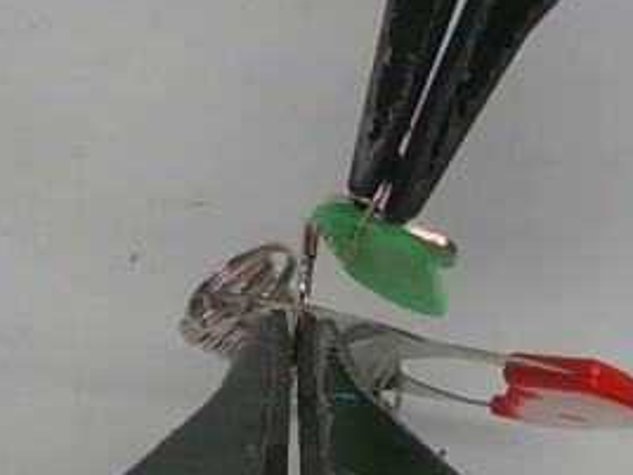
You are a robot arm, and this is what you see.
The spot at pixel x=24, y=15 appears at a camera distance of 44.7 centimeters.
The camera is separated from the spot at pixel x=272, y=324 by 13.7 centimeters.
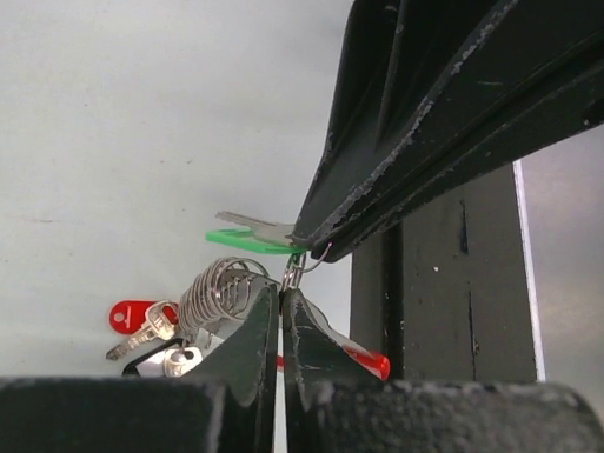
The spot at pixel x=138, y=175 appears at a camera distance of 33.6 centimeters.
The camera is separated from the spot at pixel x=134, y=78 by 36.4 centimeters.
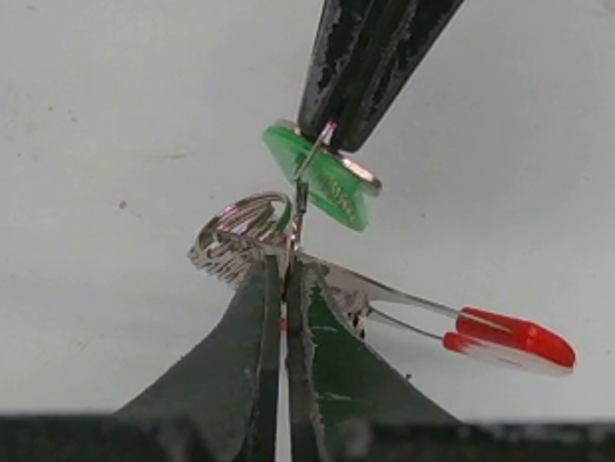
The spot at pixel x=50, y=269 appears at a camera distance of 39.1 centimeters.
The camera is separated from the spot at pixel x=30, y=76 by 41.8 centimeters.
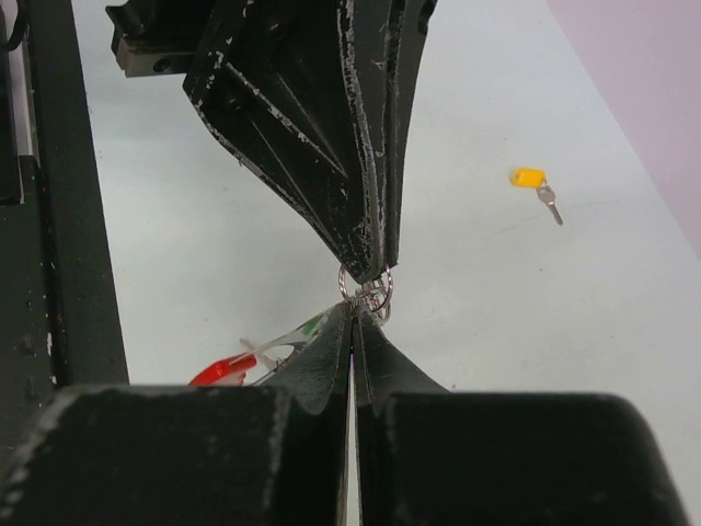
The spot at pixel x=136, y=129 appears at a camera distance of 37.1 centimeters.
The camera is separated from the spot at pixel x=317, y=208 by 14.4 centimeters.
